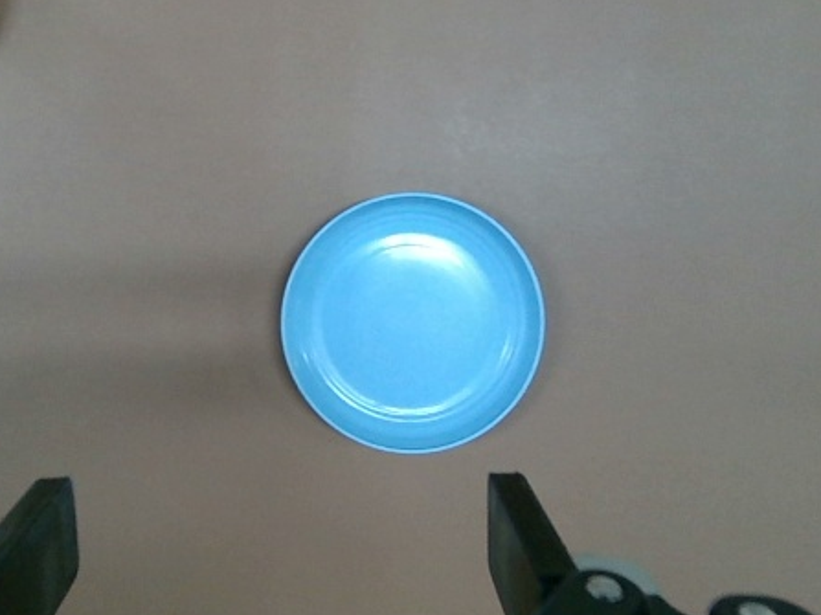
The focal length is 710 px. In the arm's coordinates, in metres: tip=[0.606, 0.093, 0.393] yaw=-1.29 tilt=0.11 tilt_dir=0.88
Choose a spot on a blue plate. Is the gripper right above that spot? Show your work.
Blue plate: pixel (414, 298)
Going straight down, the gripper lands at: (344, 291)
Gap right in the picture ≈ 0.053 m
Gap up in the picture ≈ -0.006 m
Picture right, in the arm's axes = (cos(yaw), sin(yaw)) = (cos(-1.29), sin(-1.29)) = (0.277, -0.961)
Picture up, in the arm's axes = (-sin(yaw), cos(yaw)) = (0.961, 0.277)
Move = gap right · picture right + gap up · picture up = 0.053 · (0.277, -0.961) + (-0.006) · (0.961, 0.277) = (0.009, -0.053) m
Goal = tip + move = (0.606, 0.093) + (0.009, -0.053) = (0.615, 0.040) m
Length of the move = √(0.009² + (-0.053)²) = 0.054 m
Lined up (within 0.02 m)? 0.054 ≥ 0.02, so no
